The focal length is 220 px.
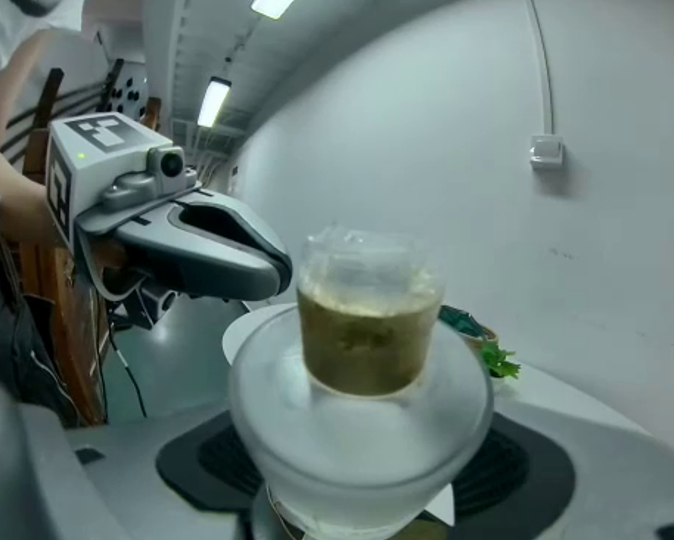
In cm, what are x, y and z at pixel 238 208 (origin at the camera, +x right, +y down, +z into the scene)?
(-7.6, -4.7, 16.3)

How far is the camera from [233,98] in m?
2.340

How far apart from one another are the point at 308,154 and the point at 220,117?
7.614 ft

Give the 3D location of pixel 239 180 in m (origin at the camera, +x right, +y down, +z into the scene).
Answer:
(-1.344, -1.234, 2.888)

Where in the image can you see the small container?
[362, 379]

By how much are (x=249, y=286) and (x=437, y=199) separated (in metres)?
0.763

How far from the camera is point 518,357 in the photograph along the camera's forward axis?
18.94 inches

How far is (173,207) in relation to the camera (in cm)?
14.0

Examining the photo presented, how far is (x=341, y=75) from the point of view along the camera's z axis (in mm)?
1202

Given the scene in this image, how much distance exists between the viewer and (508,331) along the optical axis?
516 millimetres

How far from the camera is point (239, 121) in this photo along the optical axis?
283.2 cm

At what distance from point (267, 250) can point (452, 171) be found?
0.764 metres

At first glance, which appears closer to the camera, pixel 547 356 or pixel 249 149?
pixel 547 356

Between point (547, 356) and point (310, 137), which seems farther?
point (310, 137)

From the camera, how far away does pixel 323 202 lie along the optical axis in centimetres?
126.9

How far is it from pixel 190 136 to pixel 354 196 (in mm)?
3589

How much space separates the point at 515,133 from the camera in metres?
0.498
